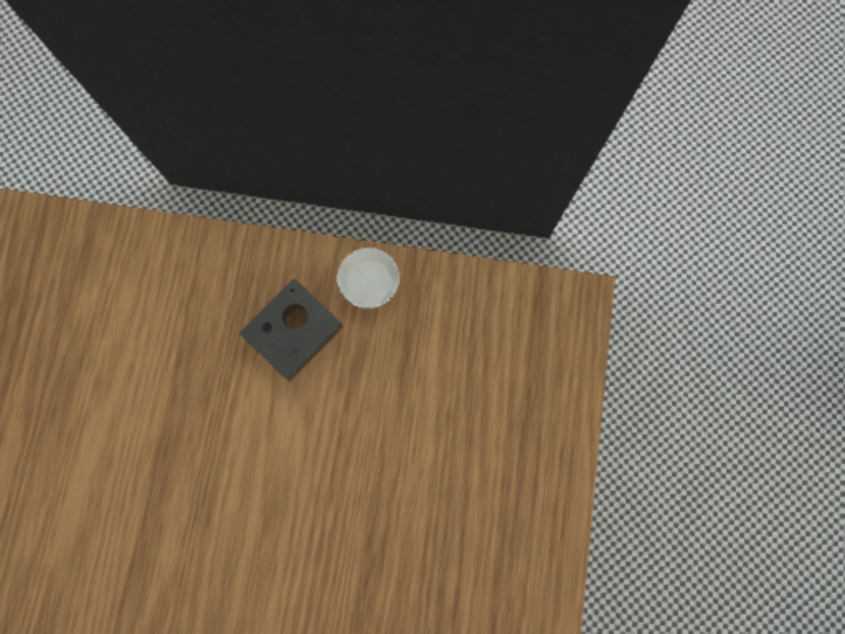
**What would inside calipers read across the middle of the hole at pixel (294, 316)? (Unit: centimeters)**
About 4.0 centimeters

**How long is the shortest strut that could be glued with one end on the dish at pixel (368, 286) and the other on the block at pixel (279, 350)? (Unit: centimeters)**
About 3.2 centimeters

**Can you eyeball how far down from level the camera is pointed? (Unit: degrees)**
About 79°

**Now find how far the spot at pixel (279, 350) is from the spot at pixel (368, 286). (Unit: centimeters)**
About 17.5 centimeters

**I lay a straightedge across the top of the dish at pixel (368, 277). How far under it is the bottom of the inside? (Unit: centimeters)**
About 2.9 centimeters

